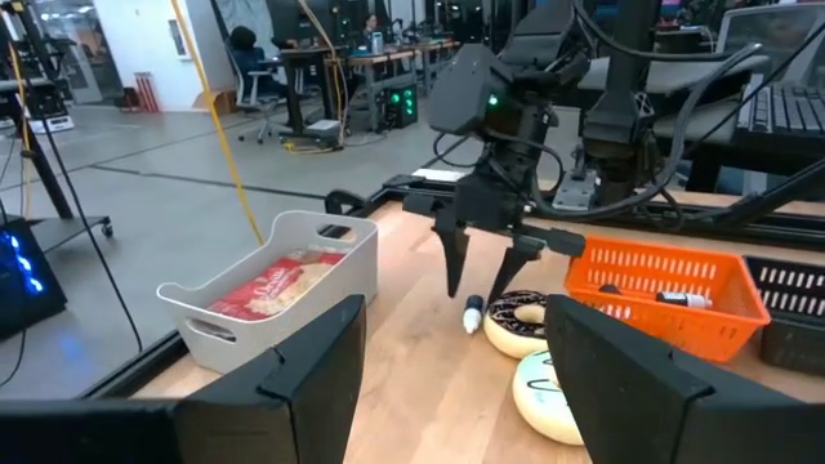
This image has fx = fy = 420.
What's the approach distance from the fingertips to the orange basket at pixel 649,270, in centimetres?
30.5 centimetres.

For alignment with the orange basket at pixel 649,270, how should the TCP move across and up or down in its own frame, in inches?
Right by 9.3 inches; down by 5.1 inches.

